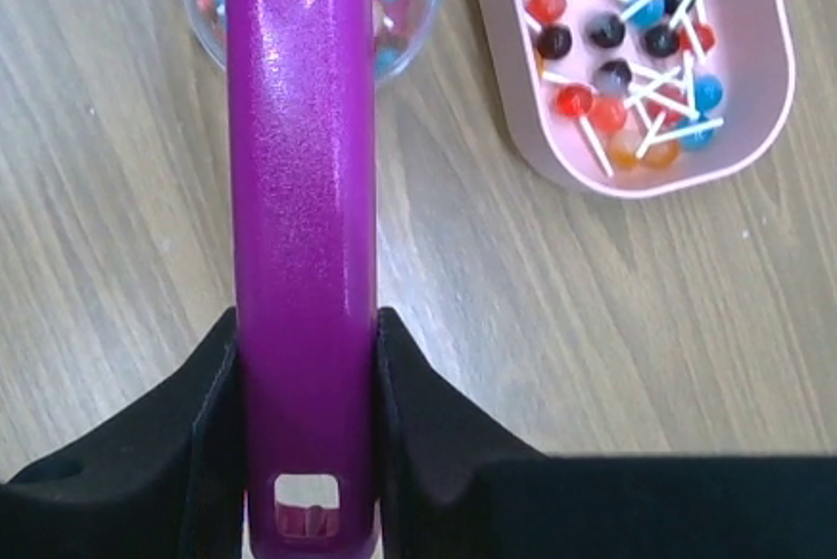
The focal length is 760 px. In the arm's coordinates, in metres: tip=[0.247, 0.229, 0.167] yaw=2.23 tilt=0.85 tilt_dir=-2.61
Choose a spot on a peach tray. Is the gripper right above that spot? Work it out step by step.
Peach tray: pixel (751, 58)
Where the gripper would land: (314, 324)
Gap right in the image ~ 0.185 m
Gap up in the image ~ 0.078 m
Image right, in the arm's axes = (cos(yaw), sin(yaw)) = (cos(2.23), sin(2.23)) = (-0.612, 0.790)
Image up, in the arm's axes = (-sin(yaw), cos(yaw)) = (-0.790, -0.612)
Move = gap right * image right + gap up * image up = 0.185 * (-0.612, 0.790) + 0.078 * (-0.790, -0.612) = (-0.175, 0.098) m
New position = tip + move = (0.247, 0.229) + (-0.175, 0.098) = (0.072, 0.327) m
Length of the move = sqrt((-0.175)**2 + 0.098**2) = 0.201 m
Lined up (within 0.02 m)? 0.201 >= 0.02, so no
